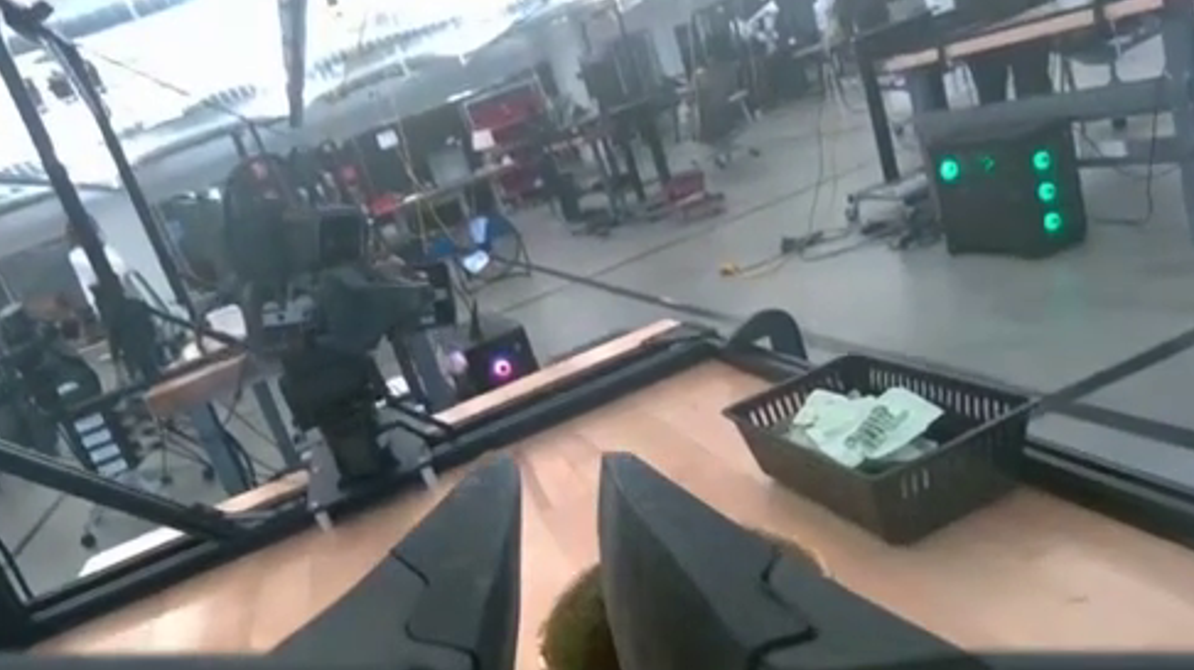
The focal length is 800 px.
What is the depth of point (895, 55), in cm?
356.7
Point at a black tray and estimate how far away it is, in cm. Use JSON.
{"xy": [900, 501], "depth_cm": 42.0}
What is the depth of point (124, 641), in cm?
67.4
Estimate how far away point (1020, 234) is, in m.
3.087
